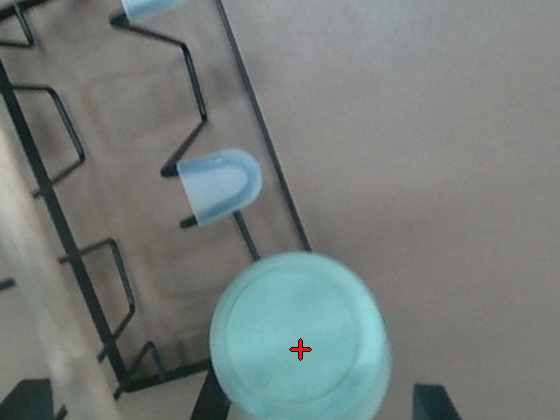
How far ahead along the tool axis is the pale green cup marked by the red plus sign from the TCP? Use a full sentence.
The forward distance from the fingertips along the gripper's axis to the pale green cup marked by the red plus sign is 5.7 centimeters.
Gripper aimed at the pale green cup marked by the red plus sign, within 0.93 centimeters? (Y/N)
N
